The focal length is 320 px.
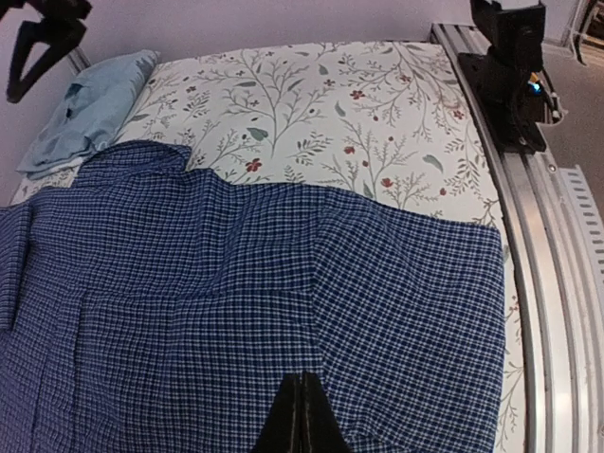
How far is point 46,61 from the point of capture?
181mm

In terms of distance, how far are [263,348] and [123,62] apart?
0.562 m

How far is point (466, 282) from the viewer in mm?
233

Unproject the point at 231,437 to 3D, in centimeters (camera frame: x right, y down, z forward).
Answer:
(-5.2, 15.7, 20.2)

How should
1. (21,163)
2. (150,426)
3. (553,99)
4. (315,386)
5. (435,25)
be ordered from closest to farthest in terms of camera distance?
(315,386) → (150,426) → (553,99) → (21,163) → (435,25)

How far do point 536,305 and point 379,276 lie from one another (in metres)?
0.148

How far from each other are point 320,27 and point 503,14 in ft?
1.117

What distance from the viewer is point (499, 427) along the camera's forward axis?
18.5 cm

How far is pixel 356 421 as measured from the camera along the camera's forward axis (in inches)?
7.78

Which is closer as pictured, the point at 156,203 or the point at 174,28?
the point at 156,203

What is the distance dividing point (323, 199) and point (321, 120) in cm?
12.0

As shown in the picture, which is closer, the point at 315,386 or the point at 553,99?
the point at 315,386

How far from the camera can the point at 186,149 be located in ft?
1.164

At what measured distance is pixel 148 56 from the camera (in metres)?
0.494

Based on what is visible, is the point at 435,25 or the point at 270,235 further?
the point at 435,25

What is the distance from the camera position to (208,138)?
375 mm

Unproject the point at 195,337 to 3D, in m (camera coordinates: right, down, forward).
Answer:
(-0.082, 0.086, 0.230)

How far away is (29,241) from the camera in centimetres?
31.9

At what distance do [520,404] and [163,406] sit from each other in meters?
0.283

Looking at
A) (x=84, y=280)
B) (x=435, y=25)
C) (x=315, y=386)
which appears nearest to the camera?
(x=315, y=386)

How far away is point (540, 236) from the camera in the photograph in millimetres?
255

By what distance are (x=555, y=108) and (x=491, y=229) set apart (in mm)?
263

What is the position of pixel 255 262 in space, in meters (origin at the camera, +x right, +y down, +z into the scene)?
(-0.038, 0.030, 0.259)
